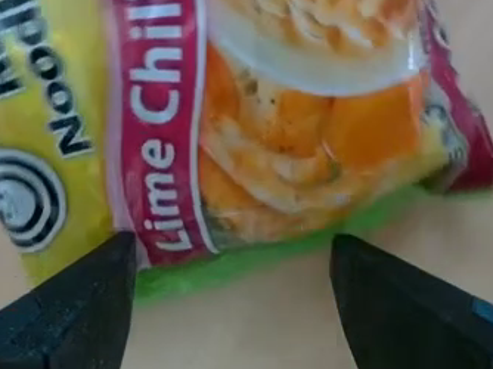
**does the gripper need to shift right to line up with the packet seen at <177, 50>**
no

